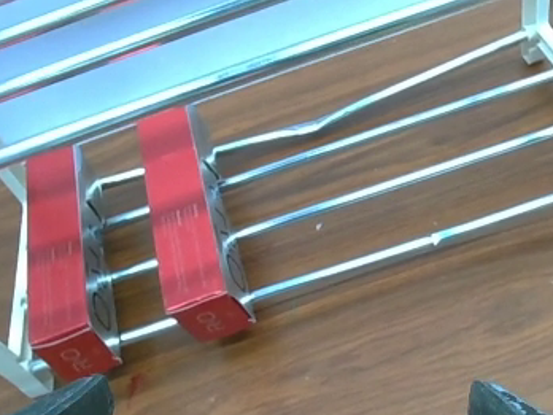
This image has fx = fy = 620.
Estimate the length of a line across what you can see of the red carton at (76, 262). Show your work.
True size ≈ 5.2 cm
Edge pixels: (29, 269), (104, 259)
Apparent size = sqrt((104 - 29)^2 + (269 - 259)^2) = 76 px
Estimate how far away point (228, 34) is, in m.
0.589
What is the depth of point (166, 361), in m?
0.436
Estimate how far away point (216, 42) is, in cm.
59.2
